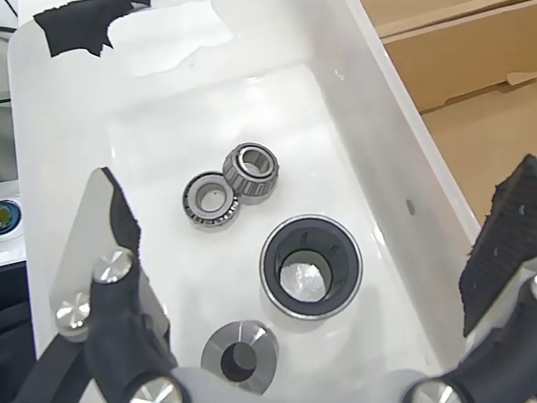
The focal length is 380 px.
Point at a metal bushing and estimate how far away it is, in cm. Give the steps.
Pixel: (251, 167)
Opposite edges: (233, 149), (270, 191)
Size in pixels = √((270 − 233)² + (191 − 149)²) = 56 px
Real size ≈ 3.8 cm
Distance from the camera = focal length × real size / size in pixels = 380 × 3.8 / 56 = 25.8 cm
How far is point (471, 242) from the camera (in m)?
0.16
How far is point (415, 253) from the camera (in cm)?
22.6
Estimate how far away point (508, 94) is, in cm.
30.6
